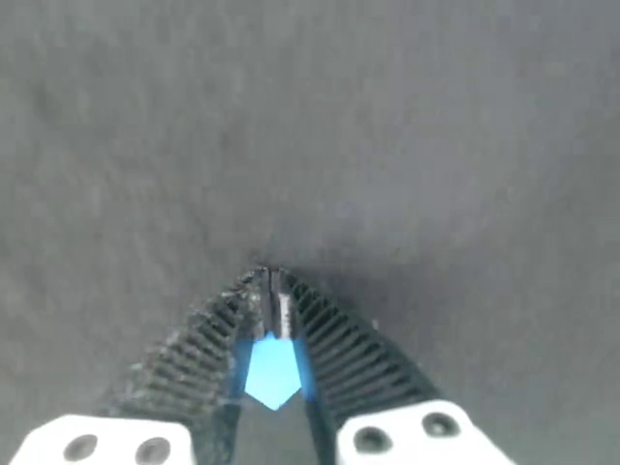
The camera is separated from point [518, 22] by nine centimetres.
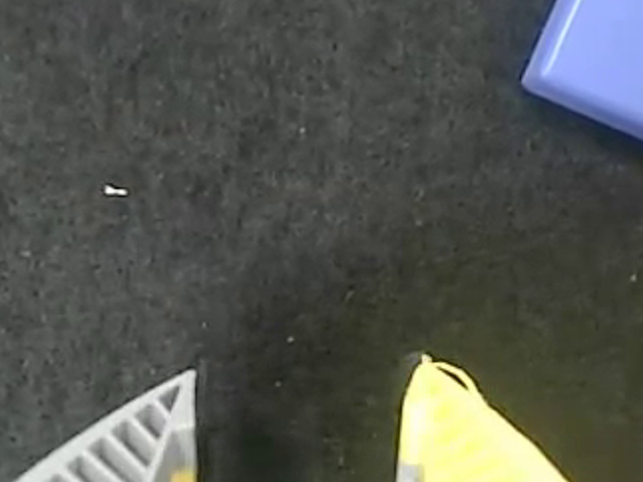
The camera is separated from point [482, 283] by fourteen centimetres.
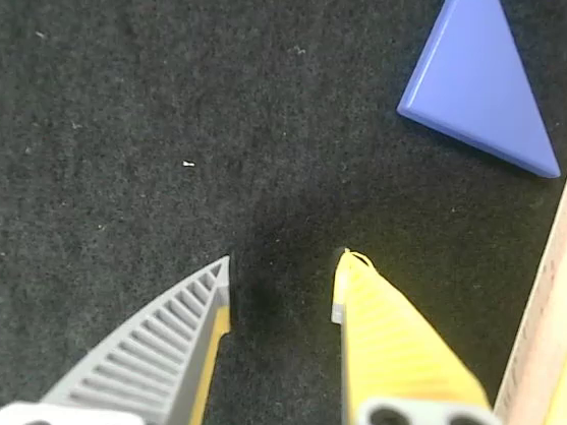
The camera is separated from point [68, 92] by thirteen centimetres.
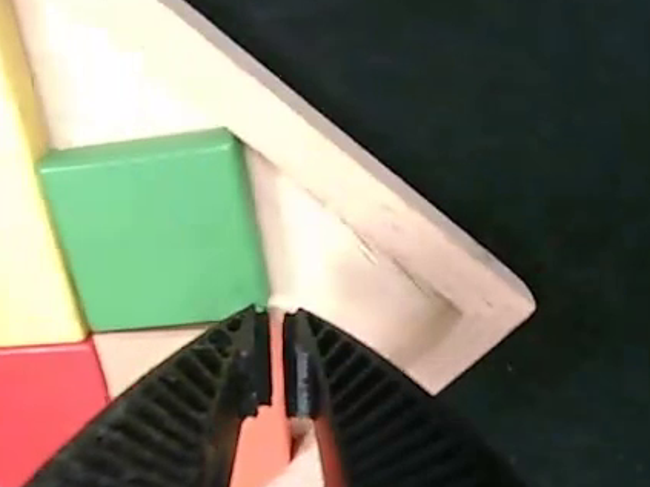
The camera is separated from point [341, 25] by twelve centimetres.
